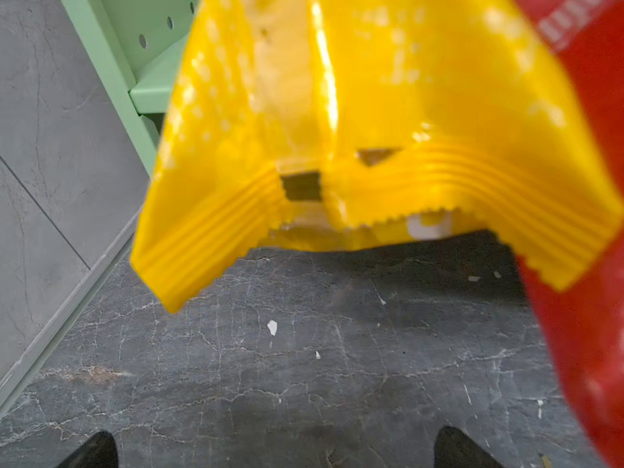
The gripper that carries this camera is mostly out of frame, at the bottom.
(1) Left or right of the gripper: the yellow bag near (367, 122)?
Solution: Hmm, right.
